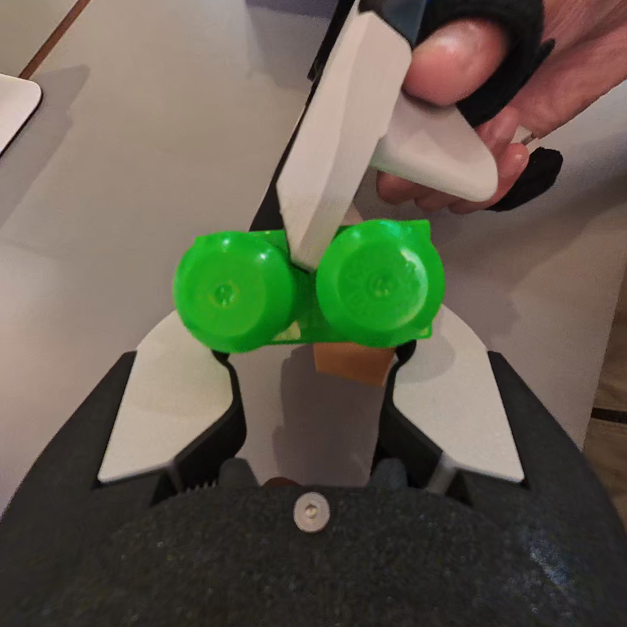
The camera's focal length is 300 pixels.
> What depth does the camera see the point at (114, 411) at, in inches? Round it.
Approx. 3 in
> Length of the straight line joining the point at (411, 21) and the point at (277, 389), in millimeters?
Approx. 177 mm
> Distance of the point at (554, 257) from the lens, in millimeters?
Approx. 180 mm
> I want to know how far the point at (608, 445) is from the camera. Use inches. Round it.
Approx. 7 in
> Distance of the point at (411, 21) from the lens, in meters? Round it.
Approx. 0.07 m
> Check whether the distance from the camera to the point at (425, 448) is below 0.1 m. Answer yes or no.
Yes
